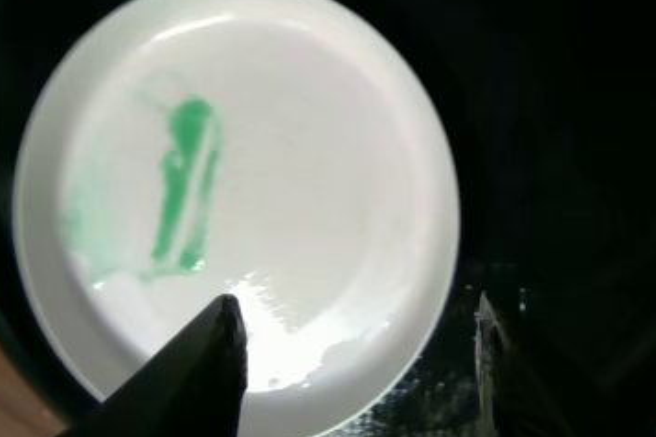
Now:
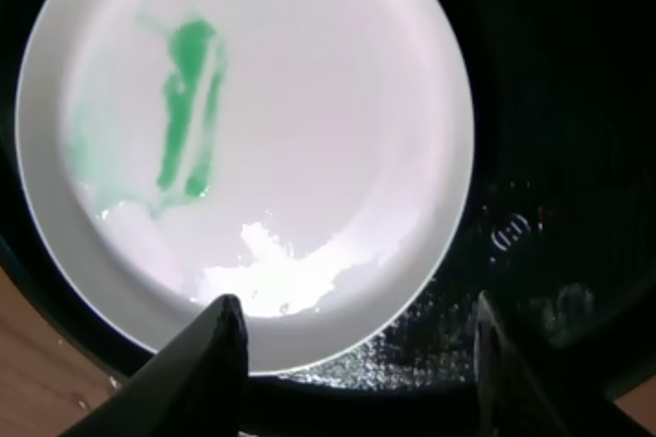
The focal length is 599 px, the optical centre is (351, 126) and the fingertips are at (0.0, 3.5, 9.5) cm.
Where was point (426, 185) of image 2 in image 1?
[413, 263]
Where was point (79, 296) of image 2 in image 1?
[68, 365]
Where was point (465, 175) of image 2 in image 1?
[451, 256]
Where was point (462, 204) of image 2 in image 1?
[448, 285]
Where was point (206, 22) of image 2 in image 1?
[204, 102]
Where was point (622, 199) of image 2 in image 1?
[601, 282]
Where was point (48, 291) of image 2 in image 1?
[36, 359]
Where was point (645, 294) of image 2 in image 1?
[626, 376]
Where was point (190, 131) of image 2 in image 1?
[185, 205]
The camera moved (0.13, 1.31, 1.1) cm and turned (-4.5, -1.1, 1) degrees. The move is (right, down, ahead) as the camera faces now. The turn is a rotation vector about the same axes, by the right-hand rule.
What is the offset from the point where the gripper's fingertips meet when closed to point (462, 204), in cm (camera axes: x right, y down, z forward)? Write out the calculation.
Same point in image 1: (448, 285)
Lens distortion: small
With the camera's turn undone = (448, 285) rotated by (4.5, 1.1, -1) degrees = (460, 234)
Shift in y = 234 - 204 = 30 px
Pixels from centre = 234 - 126 = 108 px
Depth = (focal length × move down - pixels from centre × move ahead) / shift = (599 × 1.31 - 108 × 1.1) / 30 = (784.69 - 118.8) / 30 = 665.89 / 30 = 22.2 cm
Right of the camera = (x - centre x) × depth / focal length = (462 - 351) × 22.2 / 599 = 4.1 cm
Down from the camera = (y - centre y) × depth / focal length = (204 - 126) × 22.2 / 599 = 2.9 cm
From the fingertips = (right, down, depth) - fingertips = (4.1, 2.9, 22.2) - (0.0, 3.5, 9.5) = (4.1, -0.6, 12.7) cm
Between the fingers? no
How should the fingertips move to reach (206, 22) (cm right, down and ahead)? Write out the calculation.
Same point in image 1: (204, 102)
Lens distortion: small
With the camera's turn undone = (204, 102) rotated by (4.5, 1.1, -1) degrees = (214, 57)
Shift in y = 57 - 22 = 35 px
Pixels from centre = 57 - 126 = -69 px
Depth = (focal length × move down - pixels from centre × move ahead) / shift = (599 × 1.31 - (-69) × 1.1) / 35 = (784.69 - (-75.9)) / 35 = 860.59 / 35 = 24.6 cm
Right of the camera = (x - centre x) × depth / focal length = (206 - 351) × 24.6 / 599 = -6.0 cm
Down from the camera = (y - centre y) × depth / focal length = (22 - 126) × 24.6 / 599 = -4.3 cm
From the fingertips = (right, down, depth) - fingertips = (-6.0, -4.3, 24.6) - (0.0, 3.5, 9.5) = (-6.0, -7.8, 15.1) cm
Between the fingers? no
